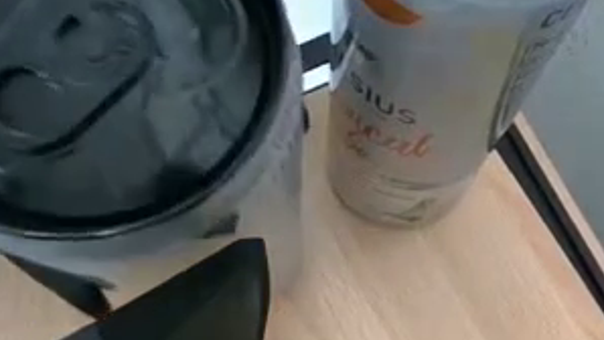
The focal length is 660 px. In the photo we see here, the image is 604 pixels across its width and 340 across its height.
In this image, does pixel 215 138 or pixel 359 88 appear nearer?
pixel 215 138

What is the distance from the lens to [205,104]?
9.8cm

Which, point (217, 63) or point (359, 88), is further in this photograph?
point (359, 88)

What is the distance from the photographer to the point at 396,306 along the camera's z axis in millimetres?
244

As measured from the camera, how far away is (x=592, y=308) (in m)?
0.239

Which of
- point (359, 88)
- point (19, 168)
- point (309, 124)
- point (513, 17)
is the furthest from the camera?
point (309, 124)

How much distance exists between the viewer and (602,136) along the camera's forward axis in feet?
4.368

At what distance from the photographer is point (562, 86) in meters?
1.376

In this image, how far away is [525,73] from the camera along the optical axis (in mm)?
152

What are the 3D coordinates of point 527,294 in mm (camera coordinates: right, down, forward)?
(87, 48, 244)

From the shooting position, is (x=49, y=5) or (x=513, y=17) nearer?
(x=49, y=5)

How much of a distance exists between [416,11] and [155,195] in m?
0.068

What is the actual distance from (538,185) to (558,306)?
18.3cm

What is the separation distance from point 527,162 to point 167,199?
35.9cm

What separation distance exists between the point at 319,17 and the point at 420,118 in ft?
1.002

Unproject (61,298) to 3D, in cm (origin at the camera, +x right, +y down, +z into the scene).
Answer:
(-8.2, 4.5, 24.4)

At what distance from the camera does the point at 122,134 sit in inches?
3.78

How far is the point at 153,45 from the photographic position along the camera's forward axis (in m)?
0.098

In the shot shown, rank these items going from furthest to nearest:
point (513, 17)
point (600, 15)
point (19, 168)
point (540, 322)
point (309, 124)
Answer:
point (600, 15), point (309, 124), point (540, 322), point (513, 17), point (19, 168)

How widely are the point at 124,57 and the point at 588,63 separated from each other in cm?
147.9

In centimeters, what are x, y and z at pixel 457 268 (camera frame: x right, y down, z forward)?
(6.0, 3.8, 24.9)

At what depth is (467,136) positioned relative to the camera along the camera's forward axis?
17.9 centimetres

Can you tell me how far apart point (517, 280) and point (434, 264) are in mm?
33
